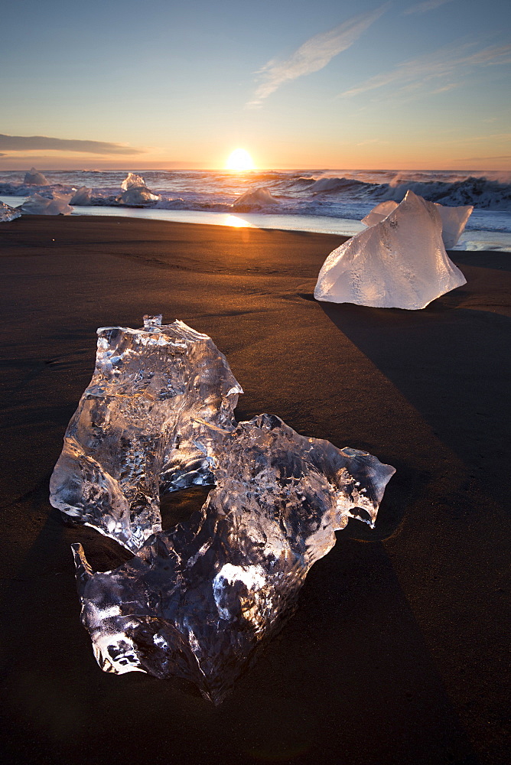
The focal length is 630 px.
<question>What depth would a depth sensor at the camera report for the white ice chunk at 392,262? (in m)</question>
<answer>Its depth is about 4.72 m.</answer>
